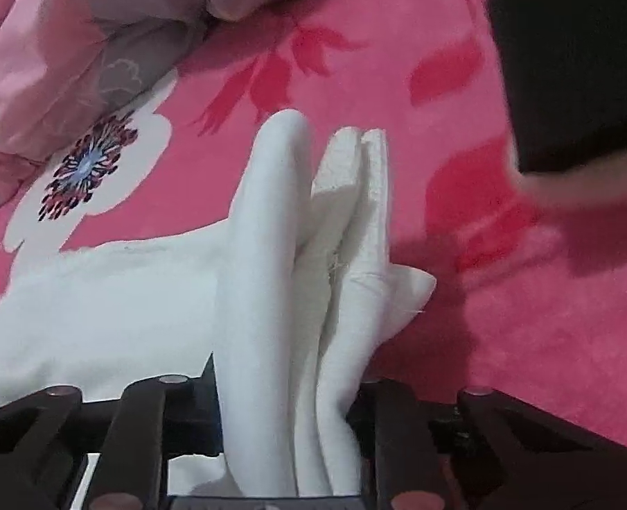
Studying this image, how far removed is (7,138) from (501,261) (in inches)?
19.06

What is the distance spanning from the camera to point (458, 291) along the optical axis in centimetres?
17.8

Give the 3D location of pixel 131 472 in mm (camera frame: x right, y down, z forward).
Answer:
(-24, 30, 63)

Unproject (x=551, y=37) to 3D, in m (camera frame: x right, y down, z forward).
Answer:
(0.076, -0.067, 0.140)

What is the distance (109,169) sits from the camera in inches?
15.70

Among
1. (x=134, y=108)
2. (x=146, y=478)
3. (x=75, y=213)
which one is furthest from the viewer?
(x=134, y=108)

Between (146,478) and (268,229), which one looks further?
(268,229)

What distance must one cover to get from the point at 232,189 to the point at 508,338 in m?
0.184

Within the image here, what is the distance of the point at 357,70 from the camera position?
0.981 feet

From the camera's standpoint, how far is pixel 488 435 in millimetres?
75

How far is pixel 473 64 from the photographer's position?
24.8cm

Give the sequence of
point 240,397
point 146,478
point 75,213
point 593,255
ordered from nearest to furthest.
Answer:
1. point 146,478
2. point 240,397
3. point 593,255
4. point 75,213

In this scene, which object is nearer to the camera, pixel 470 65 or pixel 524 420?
pixel 524 420

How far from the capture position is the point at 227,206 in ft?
0.926

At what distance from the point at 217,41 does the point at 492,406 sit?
43.0 centimetres

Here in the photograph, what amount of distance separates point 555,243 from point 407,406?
0.351 feet

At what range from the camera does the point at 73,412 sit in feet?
0.261

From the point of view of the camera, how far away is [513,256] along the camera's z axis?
0.174m

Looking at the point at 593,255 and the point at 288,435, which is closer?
the point at 288,435

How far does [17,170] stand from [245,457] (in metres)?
0.539

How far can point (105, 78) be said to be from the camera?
1.441 ft

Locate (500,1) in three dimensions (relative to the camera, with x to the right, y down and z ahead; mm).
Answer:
(70, -91, 164)

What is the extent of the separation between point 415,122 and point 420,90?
2.5cm
